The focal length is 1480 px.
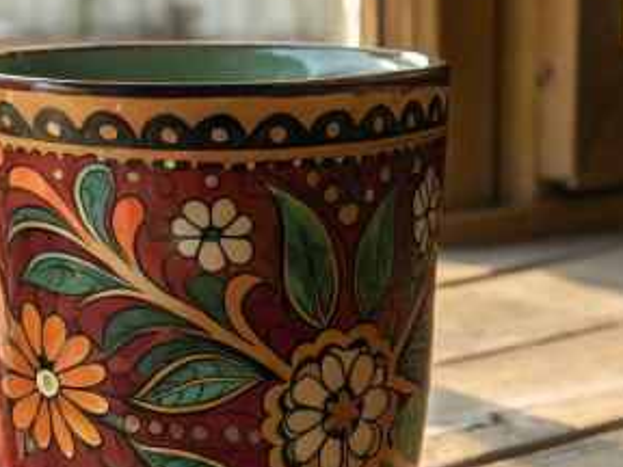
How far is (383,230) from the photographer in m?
0.39

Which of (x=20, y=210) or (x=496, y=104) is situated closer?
(x=20, y=210)

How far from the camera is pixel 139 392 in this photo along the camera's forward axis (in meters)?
0.39

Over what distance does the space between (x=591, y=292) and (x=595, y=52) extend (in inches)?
8.0

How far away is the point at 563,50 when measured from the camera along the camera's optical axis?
94cm

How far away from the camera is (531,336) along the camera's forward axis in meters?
0.73

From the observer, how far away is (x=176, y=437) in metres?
0.39

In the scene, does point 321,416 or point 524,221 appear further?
point 524,221

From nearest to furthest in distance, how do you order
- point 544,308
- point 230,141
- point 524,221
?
point 230,141, point 544,308, point 524,221

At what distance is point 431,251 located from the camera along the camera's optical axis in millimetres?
418

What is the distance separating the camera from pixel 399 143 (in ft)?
1.28

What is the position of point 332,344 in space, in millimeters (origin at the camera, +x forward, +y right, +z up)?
(389, 5, -29)

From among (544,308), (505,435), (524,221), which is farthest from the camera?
(524,221)

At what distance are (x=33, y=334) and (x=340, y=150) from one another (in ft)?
0.31

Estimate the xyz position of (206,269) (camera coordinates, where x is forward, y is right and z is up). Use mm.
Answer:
(376, -26, -9)

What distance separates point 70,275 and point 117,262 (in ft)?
0.05

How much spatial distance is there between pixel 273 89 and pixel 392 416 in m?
0.10

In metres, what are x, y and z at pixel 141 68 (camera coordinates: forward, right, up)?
(0.48, -0.05, 0.05)

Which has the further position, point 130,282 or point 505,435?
point 505,435

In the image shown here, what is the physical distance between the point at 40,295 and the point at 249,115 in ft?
0.24

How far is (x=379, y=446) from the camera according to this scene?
410 millimetres

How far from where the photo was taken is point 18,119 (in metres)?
0.38

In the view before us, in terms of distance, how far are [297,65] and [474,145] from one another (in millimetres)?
505
